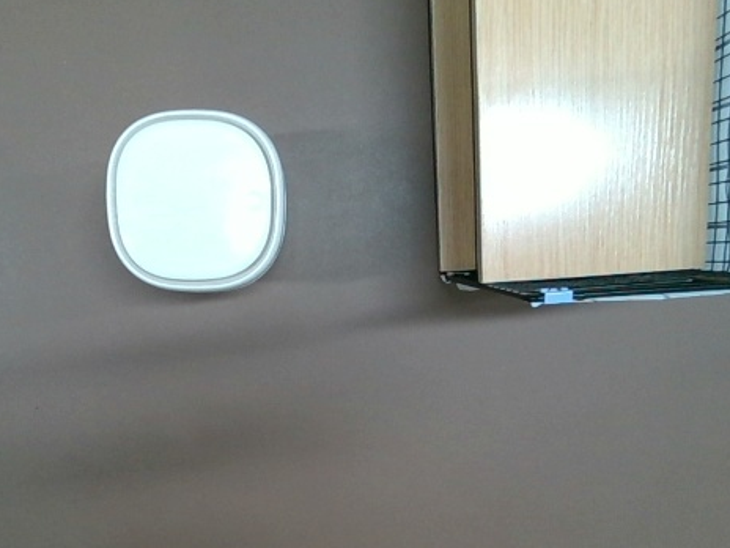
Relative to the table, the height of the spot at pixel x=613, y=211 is 16.3 centimetres.
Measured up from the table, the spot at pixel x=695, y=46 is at 16.3 centimetres.
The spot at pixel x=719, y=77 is 16.1 centimetres above the table.
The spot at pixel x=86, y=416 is 0.0 centimetres above the table.
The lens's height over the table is 59.3 centimetres.
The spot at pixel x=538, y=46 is 16.3 centimetres above the table.
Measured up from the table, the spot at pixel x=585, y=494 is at 0.0 centimetres.
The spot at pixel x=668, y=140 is 16.3 centimetres above the table.
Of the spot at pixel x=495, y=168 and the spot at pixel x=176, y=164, the spot at pixel x=176, y=164 is lower.
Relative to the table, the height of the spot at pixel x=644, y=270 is 16.3 centimetres.
